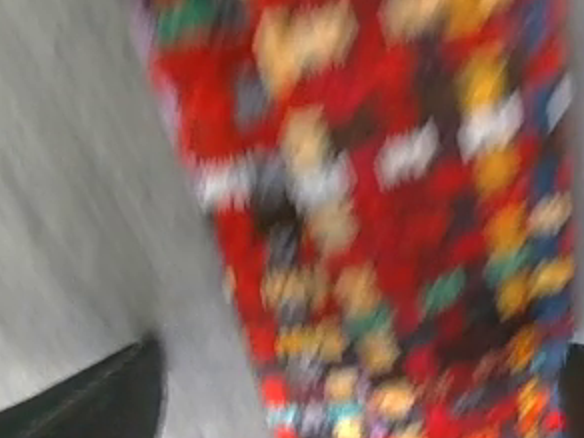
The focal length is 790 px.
Please report the distance between the lens and the spot at [431, 99]. I need it in m. -> I'd estimate 0.109 m.
Please report the distance between the lens and the spot at [377, 79]. I need it in m. -> I'd estimate 0.106 m.
Please report the distance between the lens and the spot at [141, 391]. I need it in m. -> I'd estimate 0.135 m.
Please report the distance between the lens and the spot at [67, 329]. I need it in m. -> I'd estimate 0.149 m.
Please report the distance between the lens and the spot at [443, 231]. I need it in m. -> I'd estimate 0.125 m.
Please report the distance between the lens and the spot at [37, 225]. I need it in m. -> I'd estimate 0.134 m.
Where along the depth axis is the spot at [71, 153], counting from the camera (m)? -> Roughly 0.125 m from the viewpoint.
